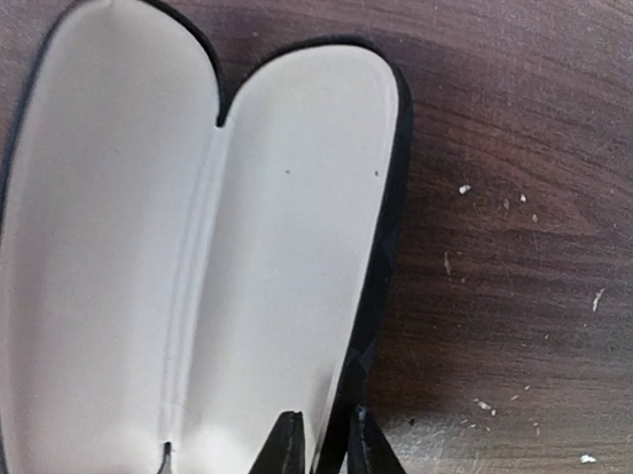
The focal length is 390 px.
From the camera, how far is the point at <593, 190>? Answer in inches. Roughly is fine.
5
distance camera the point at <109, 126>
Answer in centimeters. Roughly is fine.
10
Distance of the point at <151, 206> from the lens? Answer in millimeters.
111
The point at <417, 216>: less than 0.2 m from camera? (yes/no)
Yes
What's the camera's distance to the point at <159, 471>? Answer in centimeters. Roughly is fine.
12
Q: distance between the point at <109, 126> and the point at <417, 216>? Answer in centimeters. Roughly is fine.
10
